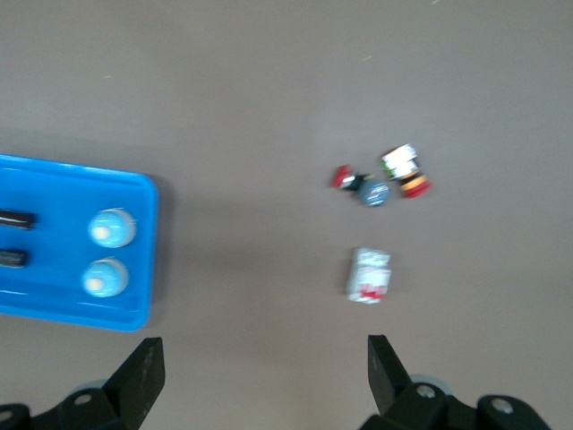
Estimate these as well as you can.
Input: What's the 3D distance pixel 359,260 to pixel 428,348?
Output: The estimated distance from pixel 428,348 to pixel 359,260 is 20.9 centimetres.
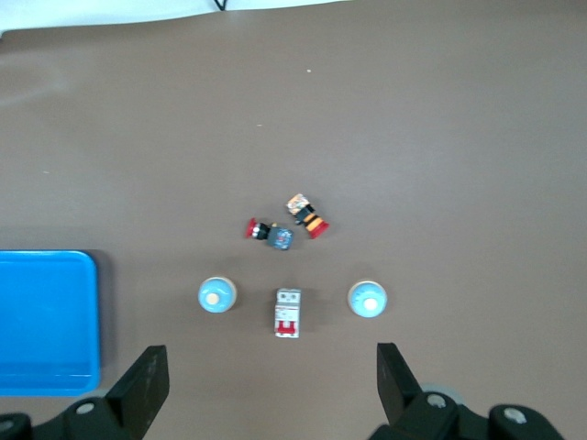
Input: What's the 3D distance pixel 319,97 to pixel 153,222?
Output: The estimated distance from pixel 153,222 to pixel 319,97 is 37.1 centimetres.
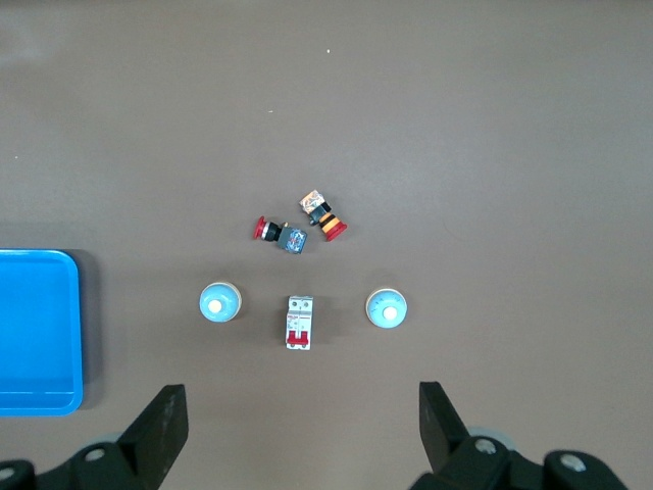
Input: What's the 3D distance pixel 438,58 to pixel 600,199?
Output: The estimated distance from pixel 600,199 to pixel 438,58 is 34.3 centimetres.
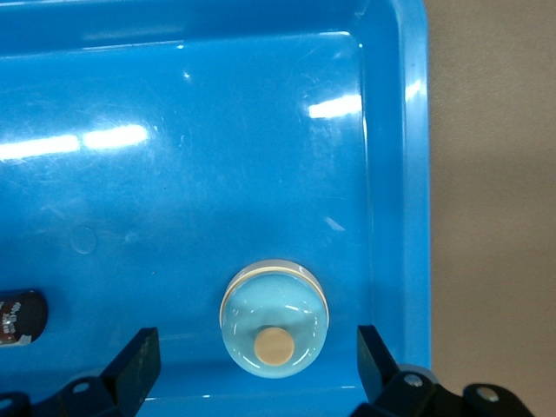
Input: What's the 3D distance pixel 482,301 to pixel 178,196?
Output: The estimated distance from pixel 178,196 to pixel 482,301 is 20.0 centimetres.
